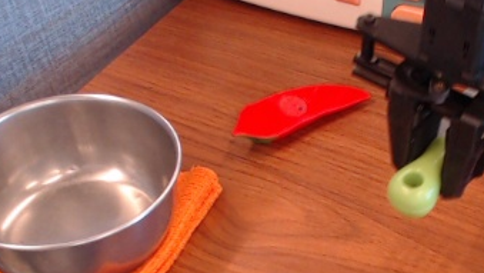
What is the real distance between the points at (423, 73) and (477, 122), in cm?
3.8
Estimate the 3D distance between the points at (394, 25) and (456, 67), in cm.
4.2
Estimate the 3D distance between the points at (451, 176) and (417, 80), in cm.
4.5
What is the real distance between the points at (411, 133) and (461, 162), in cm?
2.8
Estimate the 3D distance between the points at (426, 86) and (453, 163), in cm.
3.6
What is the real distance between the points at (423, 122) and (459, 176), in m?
0.031
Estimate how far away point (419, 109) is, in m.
0.386
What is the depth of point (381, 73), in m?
0.390
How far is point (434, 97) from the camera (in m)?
0.381
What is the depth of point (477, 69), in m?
0.352
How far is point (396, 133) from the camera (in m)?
0.394
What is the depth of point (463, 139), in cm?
37.2
